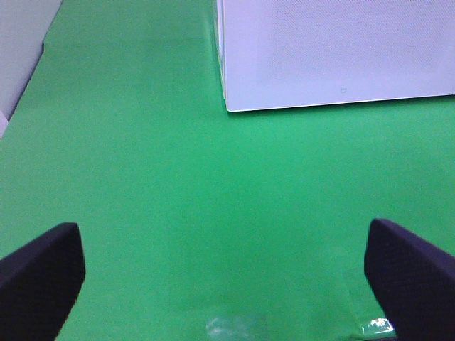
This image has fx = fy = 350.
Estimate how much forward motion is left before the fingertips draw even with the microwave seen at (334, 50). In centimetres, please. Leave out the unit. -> 39.7
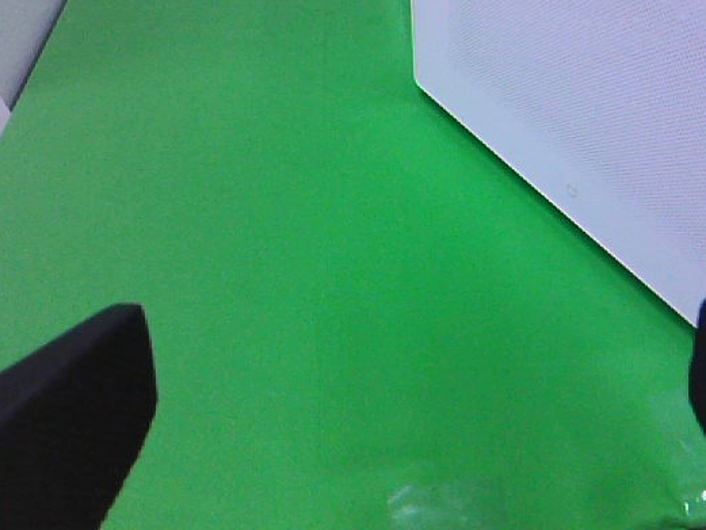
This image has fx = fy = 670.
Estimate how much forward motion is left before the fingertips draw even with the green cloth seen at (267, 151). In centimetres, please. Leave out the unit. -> 40.2
